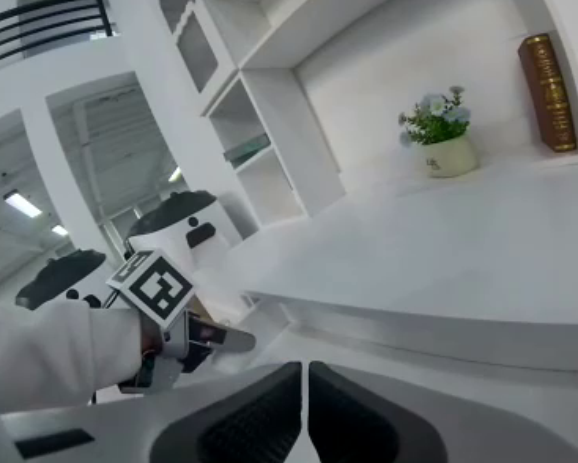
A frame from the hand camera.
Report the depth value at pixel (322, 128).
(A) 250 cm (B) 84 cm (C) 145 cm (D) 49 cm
B
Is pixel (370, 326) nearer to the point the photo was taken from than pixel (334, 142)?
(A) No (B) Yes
B
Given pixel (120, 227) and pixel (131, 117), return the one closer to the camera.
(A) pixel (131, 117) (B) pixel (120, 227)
A
